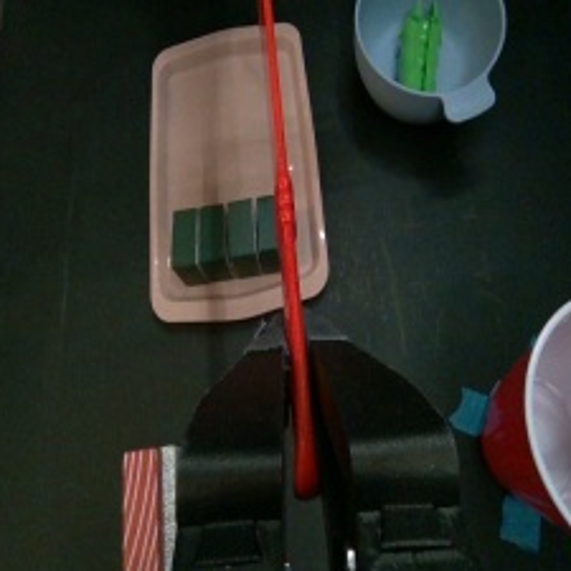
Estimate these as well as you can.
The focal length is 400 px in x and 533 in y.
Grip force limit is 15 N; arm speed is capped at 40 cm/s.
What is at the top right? A grey bowl
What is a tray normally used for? Holding or carrying things
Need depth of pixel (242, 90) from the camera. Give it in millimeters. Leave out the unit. 387
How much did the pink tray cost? Can't tell from the photo
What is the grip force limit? 15 N
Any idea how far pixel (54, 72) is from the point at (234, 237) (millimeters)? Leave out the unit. 278
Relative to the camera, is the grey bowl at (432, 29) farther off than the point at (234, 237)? yes
